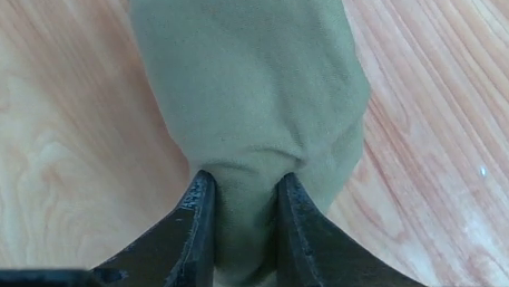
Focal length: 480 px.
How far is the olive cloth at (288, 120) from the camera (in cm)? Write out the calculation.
True size: about 5.3 cm
Opposite edges: (183, 151), (368, 97)
Size in pixels = sqrt((368 - 183)^2 + (151 - 97)^2) = 193 px
Distance from the camera = focal length * true size / size in pixels = 480 * 5.3 / 193 = 13.2 cm
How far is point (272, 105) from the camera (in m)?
0.126
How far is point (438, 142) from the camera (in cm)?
16.0
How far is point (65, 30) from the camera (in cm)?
17.8
